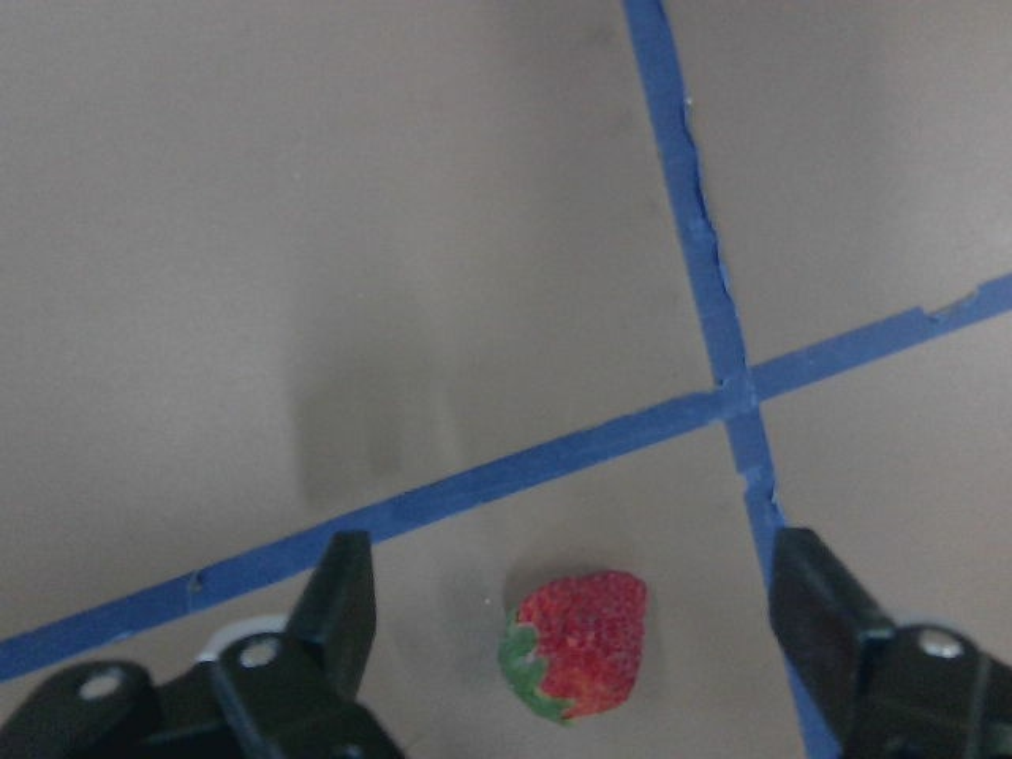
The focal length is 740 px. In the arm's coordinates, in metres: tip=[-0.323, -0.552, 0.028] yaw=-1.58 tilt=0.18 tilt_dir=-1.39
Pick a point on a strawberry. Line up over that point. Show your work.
Strawberry: at (571, 649)
Spot straight below the gripper: (549, 516)
Error right in the picture ≈ 0.000 m
Error up in the picture ≈ -0.021 m
Picture right, in the arm's axes = (cos(yaw), sin(yaw)) = (cos(-1.58), sin(-1.58)) = (-0.009, -1.000)
Picture up, in the arm's axes = (-sin(yaw), cos(yaw)) = (1.000, -0.009)
Move = error right · picture right + error up · picture up = 0.000 · (-0.009, -1.000) + (-0.021) · (1.000, -0.009) = (-0.021, 0.000) m
New position = tip + move = (-0.323, -0.552) + (-0.021, 0.000) = (-0.344, -0.552) m
Length of the move = √((-0.021)² + 0.000²) = 0.021 m
Lined up before moving (within 0.02 m)? 0.021 ≥ 0.02, so no
